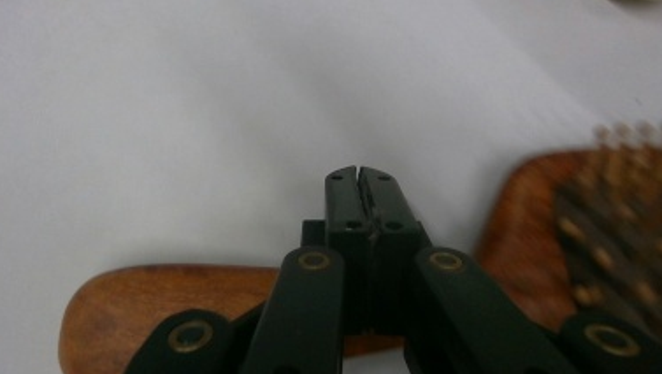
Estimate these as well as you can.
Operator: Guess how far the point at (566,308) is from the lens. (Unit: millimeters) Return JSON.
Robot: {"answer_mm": 87}
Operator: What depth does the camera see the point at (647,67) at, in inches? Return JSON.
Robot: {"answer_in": 5.5}
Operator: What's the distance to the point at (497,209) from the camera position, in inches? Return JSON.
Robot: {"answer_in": 4.5}
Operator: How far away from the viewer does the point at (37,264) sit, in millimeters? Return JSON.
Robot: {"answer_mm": 102}
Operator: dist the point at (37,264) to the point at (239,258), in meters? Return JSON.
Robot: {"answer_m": 0.055}
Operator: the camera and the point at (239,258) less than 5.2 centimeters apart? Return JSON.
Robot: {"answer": false}
